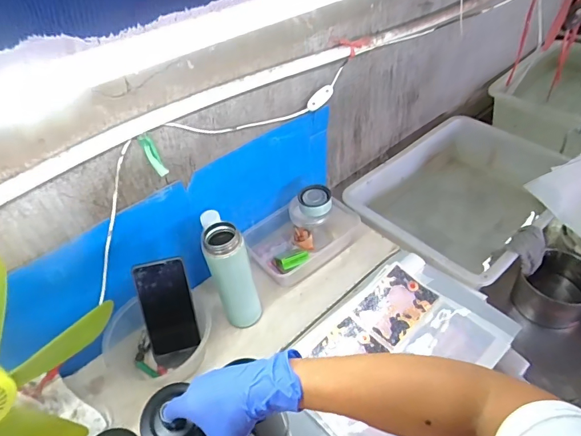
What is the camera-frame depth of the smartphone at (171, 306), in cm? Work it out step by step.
Edges: (153, 262), (179, 365)
Real span across the view: about 16.4 cm
Span in pixels = sqrt((179 - 153)^2 + (365 - 262)^2) = 106 px
Focal length: about 420 px
Depth = focal length * real span / span in pixels = 420 * 16.4 / 106 = 65.0 cm
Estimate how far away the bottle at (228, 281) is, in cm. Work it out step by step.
Edges: (215, 222), (250, 326)
Real span across the view: about 18.0 cm
Span in pixels = sqrt((250 - 215)^2 + (326 - 222)^2) = 110 px
Depth = focal length * real span / span in pixels = 420 * 18.0 / 110 = 68.7 cm
